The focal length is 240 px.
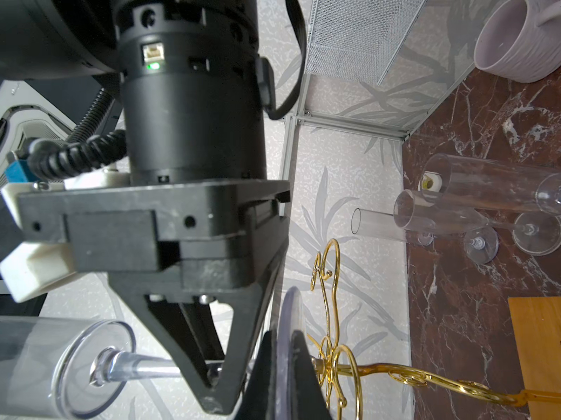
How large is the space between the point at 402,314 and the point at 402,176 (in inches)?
16.32

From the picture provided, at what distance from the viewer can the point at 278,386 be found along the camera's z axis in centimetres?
6.7

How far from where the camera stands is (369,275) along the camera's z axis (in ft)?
2.276

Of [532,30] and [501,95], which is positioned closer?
[532,30]

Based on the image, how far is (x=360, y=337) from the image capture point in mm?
641

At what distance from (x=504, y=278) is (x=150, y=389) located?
30.29 inches

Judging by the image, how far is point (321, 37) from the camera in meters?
0.536

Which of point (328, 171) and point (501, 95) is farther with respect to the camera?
point (328, 171)

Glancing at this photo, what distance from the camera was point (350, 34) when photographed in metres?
0.526

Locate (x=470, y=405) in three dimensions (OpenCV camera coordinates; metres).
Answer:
(0.341, 0.330, 0.417)

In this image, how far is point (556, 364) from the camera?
0.289 meters

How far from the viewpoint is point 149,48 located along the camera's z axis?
0.080 meters

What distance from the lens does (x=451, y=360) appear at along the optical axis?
47.0 cm

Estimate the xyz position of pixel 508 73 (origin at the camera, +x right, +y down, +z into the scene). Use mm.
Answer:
(369, -207, 371)

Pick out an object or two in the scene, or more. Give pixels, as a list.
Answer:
- wine glass rack [335, 359]

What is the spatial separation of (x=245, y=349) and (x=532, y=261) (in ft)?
1.537

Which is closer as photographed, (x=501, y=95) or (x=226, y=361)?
(x=226, y=361)

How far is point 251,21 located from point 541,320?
0.474 m
